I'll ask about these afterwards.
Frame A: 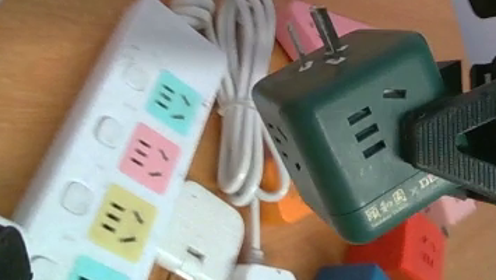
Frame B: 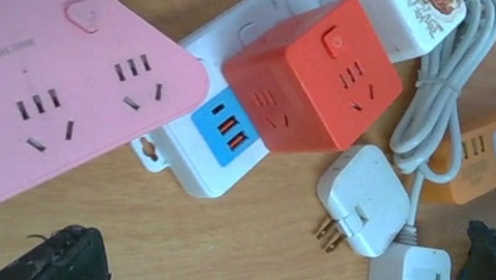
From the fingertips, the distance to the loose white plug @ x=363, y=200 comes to 27.7 centimeters.
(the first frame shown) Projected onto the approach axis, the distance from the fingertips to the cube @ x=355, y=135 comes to 7.8 centimeters.
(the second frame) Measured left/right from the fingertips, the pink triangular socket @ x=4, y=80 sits 10.7 centimeters left.
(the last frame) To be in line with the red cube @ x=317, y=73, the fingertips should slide 1.6 centimeters right.
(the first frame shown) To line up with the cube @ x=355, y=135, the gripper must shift right.
